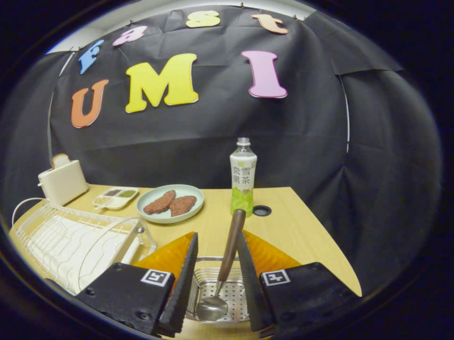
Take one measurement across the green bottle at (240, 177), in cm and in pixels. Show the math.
Physical span ≈ 4.9 cm
Edges: (231, 177), (254, 177)
Apparent span = 254 − 231 = 23 px
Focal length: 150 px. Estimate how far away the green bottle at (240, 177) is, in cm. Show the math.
Distance from the camera = focal length × physical span / apparent span = 150 × 4.9 / 23 = 32.0 cm
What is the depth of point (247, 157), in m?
0.292
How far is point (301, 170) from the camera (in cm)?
57.5
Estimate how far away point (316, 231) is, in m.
0.284
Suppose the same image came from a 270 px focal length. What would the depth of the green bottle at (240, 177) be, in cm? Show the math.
Distance from the camera = focal length × physical span / apparent span = 270 × 4.9 / 23 = 57.5 cm
